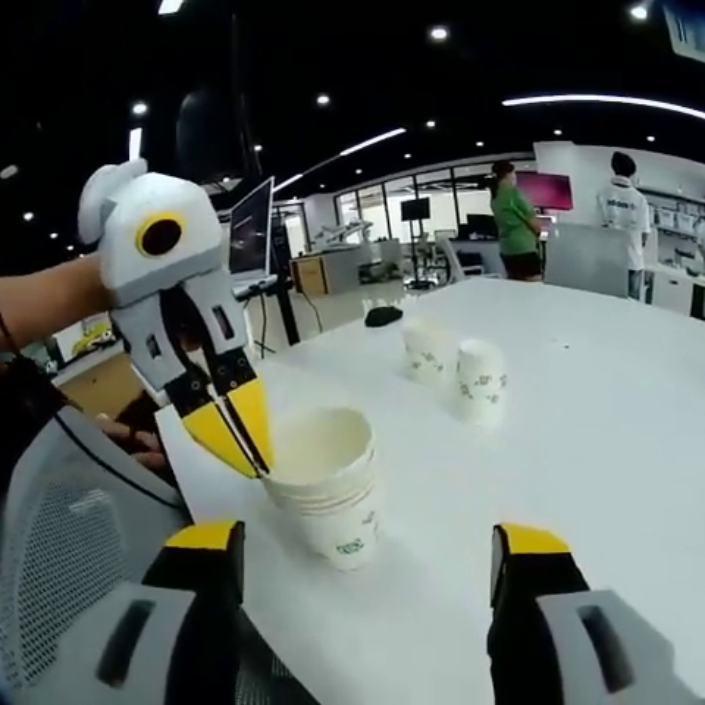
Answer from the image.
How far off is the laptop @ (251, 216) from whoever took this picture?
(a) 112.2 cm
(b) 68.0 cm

(b) 68.0 cm

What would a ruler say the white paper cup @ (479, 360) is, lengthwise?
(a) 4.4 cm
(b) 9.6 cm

(b) 9.6 cm

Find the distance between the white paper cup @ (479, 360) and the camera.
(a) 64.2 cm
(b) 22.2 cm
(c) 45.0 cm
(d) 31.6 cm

(d) 31.6 cm

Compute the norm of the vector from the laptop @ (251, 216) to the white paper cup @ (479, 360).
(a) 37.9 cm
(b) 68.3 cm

(b) 68.3 cm

